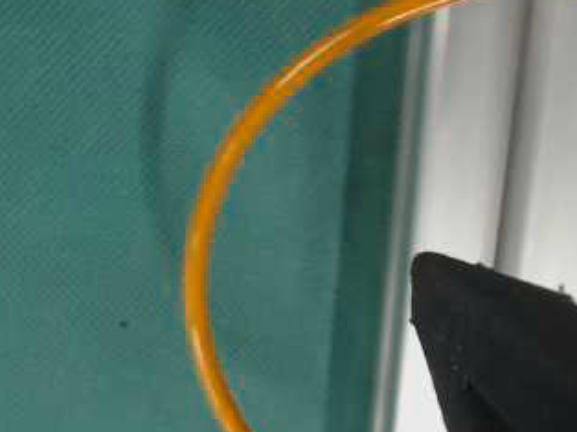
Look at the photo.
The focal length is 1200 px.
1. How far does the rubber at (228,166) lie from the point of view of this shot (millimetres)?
About 231 millimetres.
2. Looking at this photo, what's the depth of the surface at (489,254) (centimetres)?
About 22.8 centimetres.
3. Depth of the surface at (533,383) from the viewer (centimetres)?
About 11.1 centimetres.
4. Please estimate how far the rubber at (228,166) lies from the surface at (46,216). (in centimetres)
About 4.6 centimetres.
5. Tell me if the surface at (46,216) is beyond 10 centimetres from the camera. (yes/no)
Yes.
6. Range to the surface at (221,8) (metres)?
About 0.240 metres.
